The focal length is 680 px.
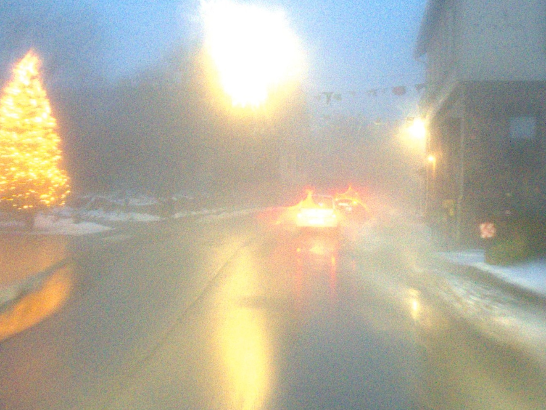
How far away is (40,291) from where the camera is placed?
34.5 ft

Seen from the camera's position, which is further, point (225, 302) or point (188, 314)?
point (225, 302)

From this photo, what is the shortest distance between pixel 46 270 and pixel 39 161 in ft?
35.9

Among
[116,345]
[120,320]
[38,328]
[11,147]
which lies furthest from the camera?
[11,147]

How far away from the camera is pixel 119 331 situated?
7153 mm

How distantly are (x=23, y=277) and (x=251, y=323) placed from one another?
491 centimetres

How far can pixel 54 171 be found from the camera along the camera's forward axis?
72.8 feet

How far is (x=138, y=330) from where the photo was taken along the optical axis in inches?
284

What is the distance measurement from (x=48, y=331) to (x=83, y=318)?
3.08 feet

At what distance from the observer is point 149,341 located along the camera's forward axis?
6.83m

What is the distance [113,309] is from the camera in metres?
8.41

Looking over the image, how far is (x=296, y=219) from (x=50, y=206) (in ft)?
27.4

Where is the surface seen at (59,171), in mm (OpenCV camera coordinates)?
(-6892, -1021, 22170)

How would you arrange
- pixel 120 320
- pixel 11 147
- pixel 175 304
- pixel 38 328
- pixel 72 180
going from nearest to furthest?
1. pixel 38 328
2. pixel 120 320
3. pixel 175 304
4. pixel 11 147
5. pixel 72 180

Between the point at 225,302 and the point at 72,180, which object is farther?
the point at 72,180

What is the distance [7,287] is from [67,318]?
6.88 feet

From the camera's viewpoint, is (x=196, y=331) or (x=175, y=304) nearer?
(x=196, y=331)

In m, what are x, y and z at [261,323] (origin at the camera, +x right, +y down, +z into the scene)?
(-0.13, 1.30, 7.90)

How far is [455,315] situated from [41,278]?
659 cm

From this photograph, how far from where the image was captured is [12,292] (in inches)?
375

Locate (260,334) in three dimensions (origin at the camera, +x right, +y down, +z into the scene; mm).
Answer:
(-136, 1312, 7284)

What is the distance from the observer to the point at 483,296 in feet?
31.1

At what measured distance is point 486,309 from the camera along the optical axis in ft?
27.9
